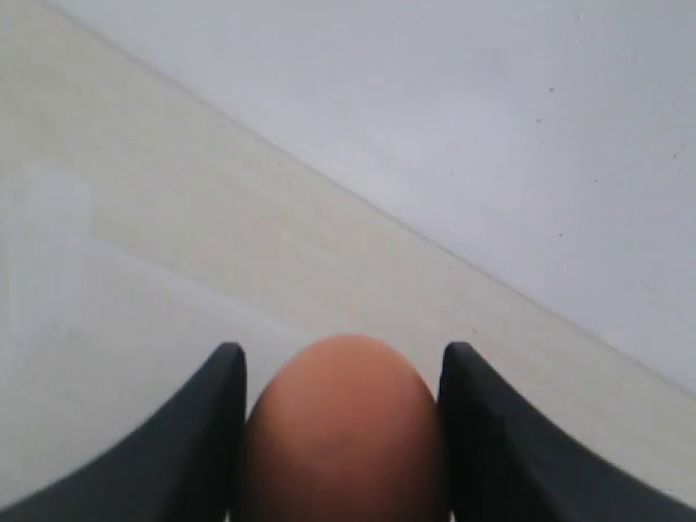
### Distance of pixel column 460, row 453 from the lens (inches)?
Around 4.1 inches

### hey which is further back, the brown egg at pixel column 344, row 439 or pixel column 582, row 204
Pixel column 582, row 204

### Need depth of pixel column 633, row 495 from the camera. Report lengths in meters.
Around 0.067 meters

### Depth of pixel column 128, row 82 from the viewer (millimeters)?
Around 360 millimeters

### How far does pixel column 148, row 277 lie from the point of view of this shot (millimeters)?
Around 257 millimeters

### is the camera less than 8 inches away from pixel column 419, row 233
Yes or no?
No

